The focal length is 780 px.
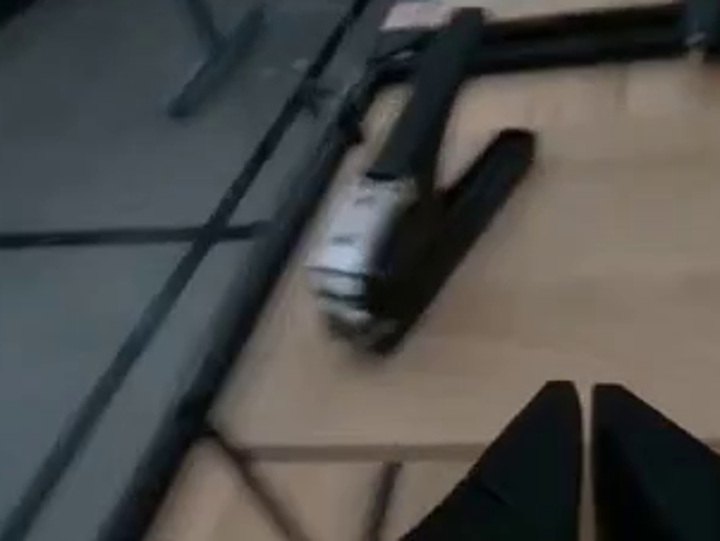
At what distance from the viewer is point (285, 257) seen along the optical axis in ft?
2.09

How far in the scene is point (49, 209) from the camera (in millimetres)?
2750

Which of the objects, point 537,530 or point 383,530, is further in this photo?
point 383,530

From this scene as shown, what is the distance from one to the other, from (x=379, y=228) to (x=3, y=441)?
190.9 cm

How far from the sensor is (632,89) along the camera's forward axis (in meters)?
0.65

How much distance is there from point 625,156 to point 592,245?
6.7cm

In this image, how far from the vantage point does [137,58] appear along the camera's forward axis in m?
3.49

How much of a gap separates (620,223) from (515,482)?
0.28 metres

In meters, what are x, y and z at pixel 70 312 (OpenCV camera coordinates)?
(-0.754, 0.116, 2.277)

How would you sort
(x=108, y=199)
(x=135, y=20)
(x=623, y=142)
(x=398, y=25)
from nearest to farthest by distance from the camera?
(x=623, y=142), (x=398, y=25), (x=108, y=199), (x=135, y=20)

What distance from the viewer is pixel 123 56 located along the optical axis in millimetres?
3556

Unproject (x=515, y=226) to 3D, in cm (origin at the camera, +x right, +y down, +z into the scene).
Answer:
(7.2, -2.0, 35.1)

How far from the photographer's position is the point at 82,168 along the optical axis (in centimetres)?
288.2

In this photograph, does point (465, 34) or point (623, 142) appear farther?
point (623, 142)

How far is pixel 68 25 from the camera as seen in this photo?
4063 mm

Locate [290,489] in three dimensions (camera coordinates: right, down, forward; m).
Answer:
(-0.039, 0.130, 0.474)

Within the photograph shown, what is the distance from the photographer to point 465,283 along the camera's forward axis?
335 mm

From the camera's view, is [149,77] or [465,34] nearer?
[465,34]

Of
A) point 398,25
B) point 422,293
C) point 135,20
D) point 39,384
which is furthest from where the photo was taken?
point 135,20

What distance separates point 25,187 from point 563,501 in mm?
3062

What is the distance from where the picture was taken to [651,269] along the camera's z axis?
30.3cm

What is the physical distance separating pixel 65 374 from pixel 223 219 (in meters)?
0.60

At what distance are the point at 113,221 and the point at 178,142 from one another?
408 mm
